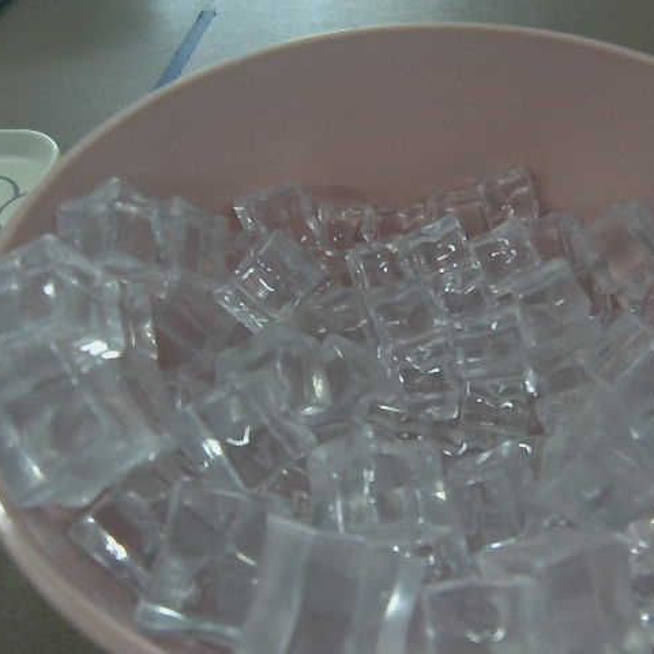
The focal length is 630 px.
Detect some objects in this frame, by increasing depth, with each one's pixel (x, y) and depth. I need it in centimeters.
1. clear plastic ice cube: [319, 592], 10.4 cm
2. clear plastic ice cube: [278, 273], 18.6 cm
3. clear plastic ice cube: [507, 250], 20.5 cm
4. clear plastic ice cube: [289, 207], 21.2 cm
5. clear plastic ice cube: [510, 195], 22.4 cm
6. clear plastic ice cube: [466, 206], 22.5 cm

